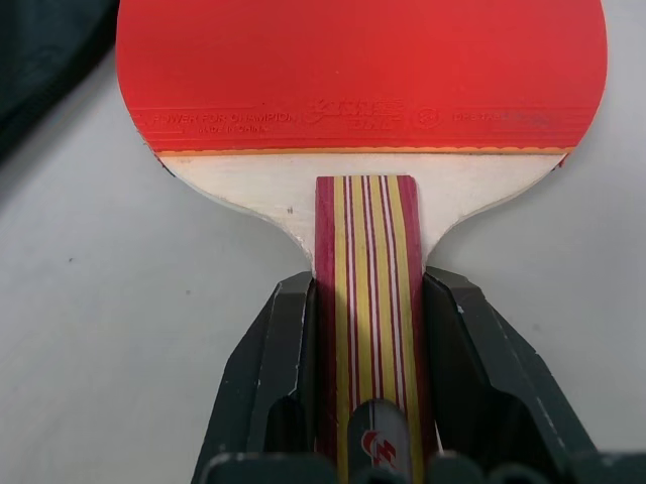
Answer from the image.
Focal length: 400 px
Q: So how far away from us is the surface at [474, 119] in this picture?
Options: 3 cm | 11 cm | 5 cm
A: 11 cm
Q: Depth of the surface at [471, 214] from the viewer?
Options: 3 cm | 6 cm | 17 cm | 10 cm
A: 10 cm
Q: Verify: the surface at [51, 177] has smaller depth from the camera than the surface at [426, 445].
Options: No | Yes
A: No
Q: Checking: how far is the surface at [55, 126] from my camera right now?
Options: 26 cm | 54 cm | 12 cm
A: 12 cm
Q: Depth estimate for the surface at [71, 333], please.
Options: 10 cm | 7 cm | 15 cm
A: 10 cm
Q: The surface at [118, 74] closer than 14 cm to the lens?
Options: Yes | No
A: Yes
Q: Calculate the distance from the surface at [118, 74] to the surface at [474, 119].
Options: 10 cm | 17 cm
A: 10 cm
